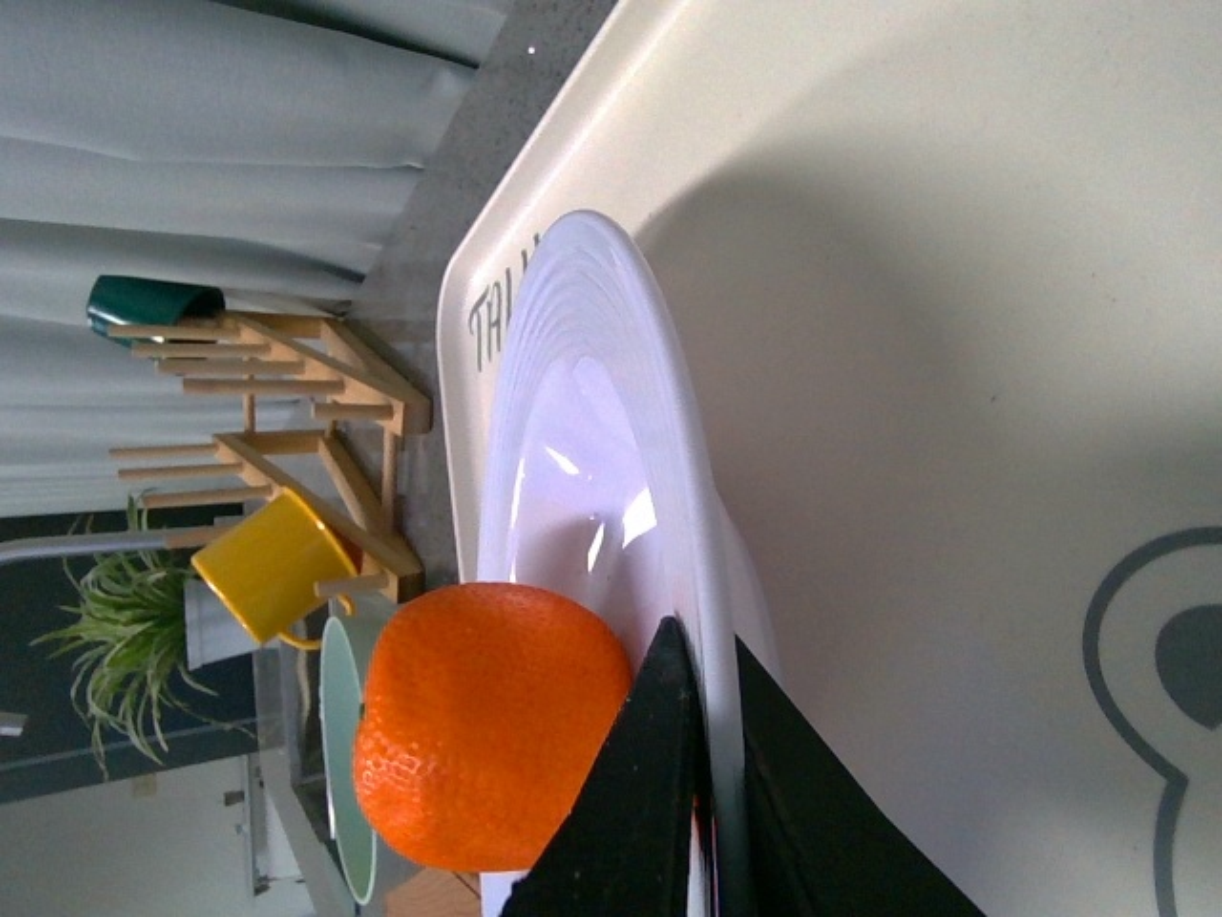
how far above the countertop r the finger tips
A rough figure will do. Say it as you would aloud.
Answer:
fifty-five millimetres
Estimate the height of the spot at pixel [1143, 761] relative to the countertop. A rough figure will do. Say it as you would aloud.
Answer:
zero millimetres
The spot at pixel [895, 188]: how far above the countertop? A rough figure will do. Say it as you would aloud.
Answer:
zero millimetres
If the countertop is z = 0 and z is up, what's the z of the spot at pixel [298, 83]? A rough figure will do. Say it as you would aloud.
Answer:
seventy millimetres
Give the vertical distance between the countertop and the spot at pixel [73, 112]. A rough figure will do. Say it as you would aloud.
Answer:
one hundred fifty-four millimetres
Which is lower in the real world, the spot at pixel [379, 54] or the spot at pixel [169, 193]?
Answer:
the spot at pixel [379, 54]
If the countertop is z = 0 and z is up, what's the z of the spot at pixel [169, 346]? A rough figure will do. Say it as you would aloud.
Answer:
one hundred thirty-two millimetres
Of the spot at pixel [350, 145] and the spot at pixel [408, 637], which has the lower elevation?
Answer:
the spot at pixel [350, 145]
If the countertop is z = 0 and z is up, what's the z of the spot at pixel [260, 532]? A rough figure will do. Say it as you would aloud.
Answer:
eighty-two millimetres
